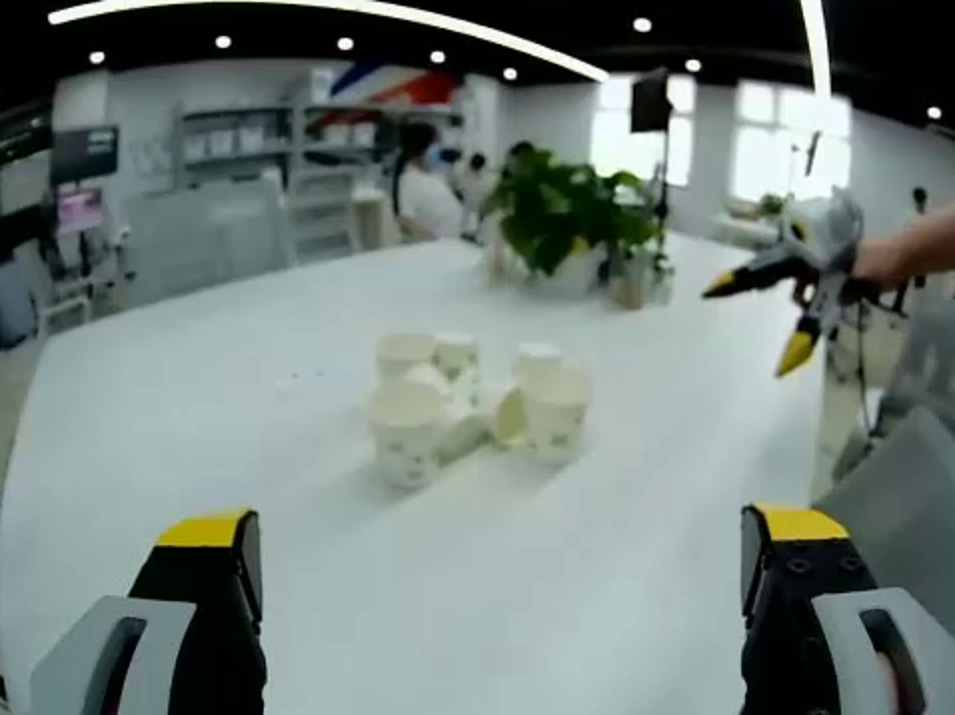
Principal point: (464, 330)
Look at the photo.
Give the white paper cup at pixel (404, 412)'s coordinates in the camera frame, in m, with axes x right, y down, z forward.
(-0.073, 0.069, 0.355)
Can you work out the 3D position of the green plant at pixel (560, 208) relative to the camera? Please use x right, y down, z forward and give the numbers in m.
(0.130, -0.227, 0.759)
